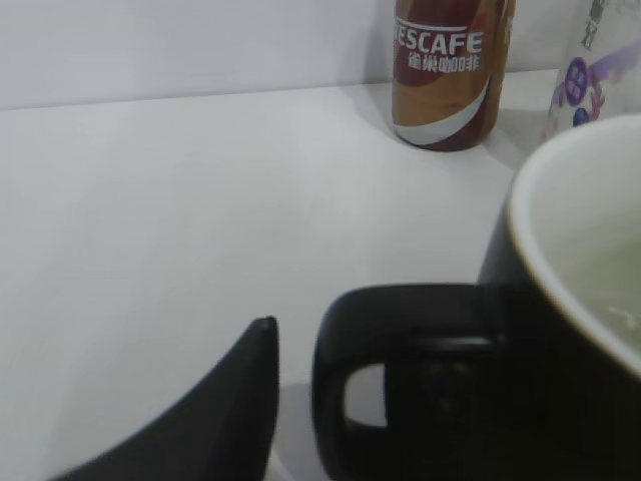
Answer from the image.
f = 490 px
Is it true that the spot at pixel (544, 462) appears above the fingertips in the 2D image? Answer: No.
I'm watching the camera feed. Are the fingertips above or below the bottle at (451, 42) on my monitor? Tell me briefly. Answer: In the shot, the fingertips are below the bottle at (451, 42).
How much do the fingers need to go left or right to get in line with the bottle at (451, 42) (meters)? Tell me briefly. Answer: To line the gripper up with the bottle at (451, 42), it needs to move 0.056m right.
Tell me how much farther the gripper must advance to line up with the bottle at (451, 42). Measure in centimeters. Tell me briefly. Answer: To be level with the bottle at (451, 42), the gripper must still advance 14.2cm.
